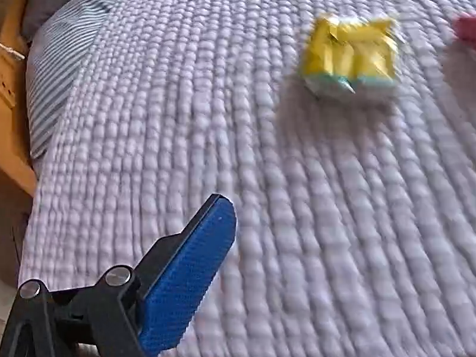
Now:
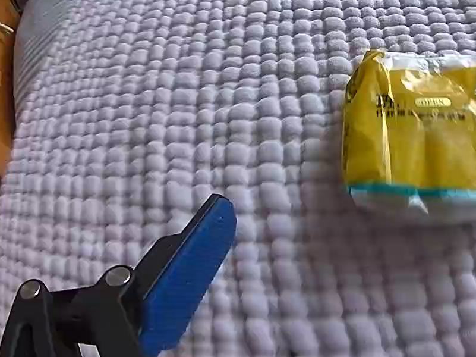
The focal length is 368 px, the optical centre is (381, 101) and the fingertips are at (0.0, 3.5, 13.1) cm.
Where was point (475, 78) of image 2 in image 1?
[388, 24]
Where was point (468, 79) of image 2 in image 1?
[384, 25]
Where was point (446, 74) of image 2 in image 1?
[371, 24]
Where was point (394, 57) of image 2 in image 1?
[340, 19]
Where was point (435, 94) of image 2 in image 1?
[362, 33]
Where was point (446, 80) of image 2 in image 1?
[370, 27]
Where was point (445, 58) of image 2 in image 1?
[373, 17]
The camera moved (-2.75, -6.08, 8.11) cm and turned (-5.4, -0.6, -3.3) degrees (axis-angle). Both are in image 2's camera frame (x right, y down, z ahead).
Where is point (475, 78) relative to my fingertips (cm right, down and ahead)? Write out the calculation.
Same point in image 1: (388, 24)
Lens distortion: small
Corrected for the turn = (388, 24) rotated by (5.4, 0.6, 3.3) degrees = (398, -12)
Parallax in y = -12 - 78 = -90 px
Pixels from centre = -12 - 101 = -113 px
Depth = (focal length * move down - pixels from centre * move ahead) / parallax = (368 * (-6.08) - (-113) * 8.11) / (-90) = (-2237.44 - (-916.43)) / (-90) = -1321.01 / (-90) = 14.7 cm
Right of the camera = (x - centre x) * depth / focal length = (475 - 381) * 14.7 / 368 = 3.8 cm
Down from the camera = (y - centre y) * depth / focal length = (78 - 101) * 14.7 / 368 = -0.9 cm
From the fingertips = (right, down, depth) - fingertips = (3.8, -0.9, 14.7) - (0.0, 3.5, 13.1) = (3.8, -4.4, 1.6) cm
Would the fingertips close on that exact spot? no
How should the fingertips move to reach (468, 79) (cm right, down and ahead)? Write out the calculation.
Same point in image 1: (384, 25)
Lens distortion: small
Corrected for the turn = (384, 25) rotated by (5.4, 0.6, 3.3) degrees = (393, -12)
Parallax in y = -12 - 79 = -91 px
Pixels from centre = -12 - 101 = -113 px
Depth = (focal length * move down - pixels from centre * move ahead) / parallax = (368 * (-6.08) - (-113) * 8.11) / (-91) = (-2237.44 - (-916.43)) / (-91) = -1321.01 / (-91) = 14.5 cm
Right of the camera = (x - centre x) * depth / focal length = (468 - 381) * 14.5 / 368 = 3.4 cm
Down from the camera = (y - centre y) * depth / focal length = (79 - 101) * 14.5 / 368 = -0.9 cm
From the fingertips = (right, down, depth) - fingertips = (3.4, -0.9, 14.5) - (0.0, 3.5, 13.1) = (3.4, -4.4, 1.4) cm
Would the fingertips close on that exact spot? no
